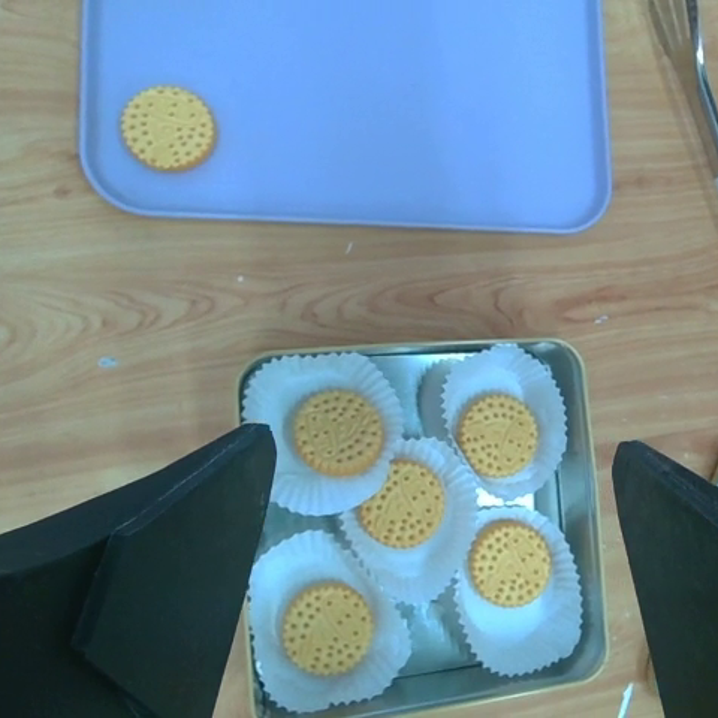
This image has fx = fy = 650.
Would a small rightward shift of the gripper, as seen by the wrist camera, take it away from or toward the white paper liner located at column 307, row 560?
away from

Which of the gripper's sides, left or right, faces away from the white paper liner from the wrist camera's view?
right

